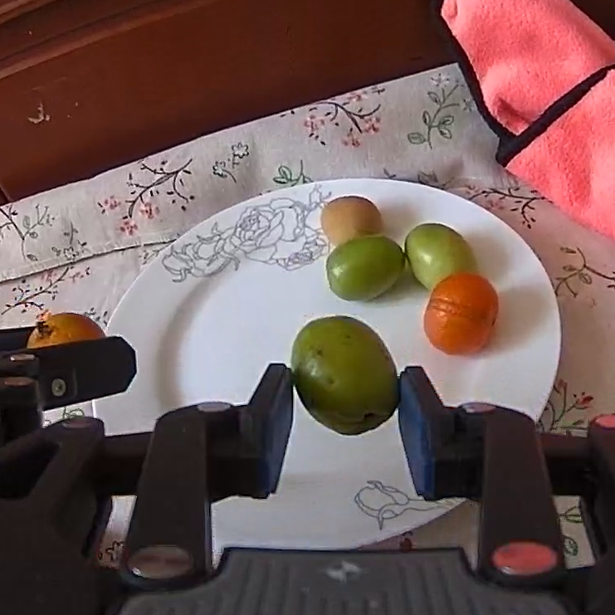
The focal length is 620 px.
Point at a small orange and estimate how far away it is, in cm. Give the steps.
Pixel: (463, 304)
Opposite edges: (447, 352), (475, 273)
Apparent span = sqrt((475 - 447)^2 + (352 - 273)^2) = 84 px
True span ≈ 3.3 cm
Depth = focal length * true span / apparent span = 620 * 3.3 / 84 = 24.4 cm
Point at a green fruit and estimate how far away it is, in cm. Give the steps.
Pixel: (343, 367)
Opposite edges: (321, 318), (366, 431)
Apparent span = sqrt((366 - 321)^2 + (431 - 318)^2) = 122 px
True span ≈ 2.9 cm
Depth = focal length * true span / apparent span = 620 * 2.9 / 122 = 14.7 cm
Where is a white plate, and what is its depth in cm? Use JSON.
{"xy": [218, 307], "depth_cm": 29.5}
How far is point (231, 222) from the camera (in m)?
0.329
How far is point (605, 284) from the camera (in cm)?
26.6
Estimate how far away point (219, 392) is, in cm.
25.7
